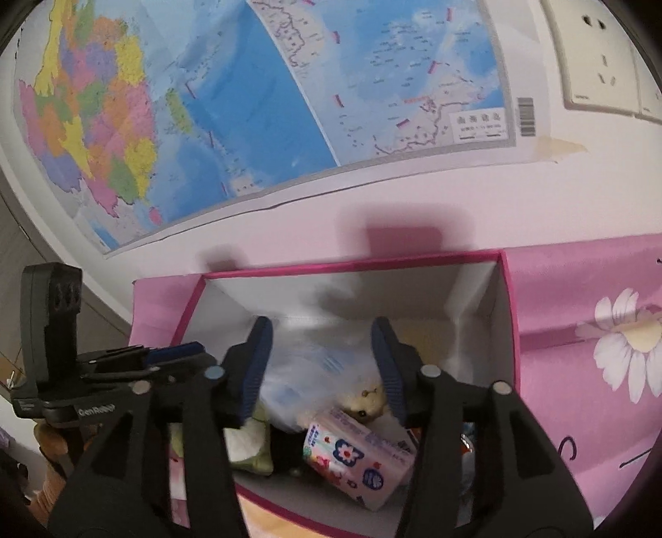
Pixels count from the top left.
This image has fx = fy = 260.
Depth to the tissue pack at (x=360, y=455), please. (Unit: millimetres)
118 mm
What is the distance between the camera and the point at (x=334, y=441)? (Unit: millimetres)
130 mm
the depth at the point at (x=322, y=106)? (Unit: millimetres)
148 mm
Give the 3D distance separating the tissue pack at (x=360, y=455) and the point at (x=311, y=161). (Unit: millimetres)
206 mm
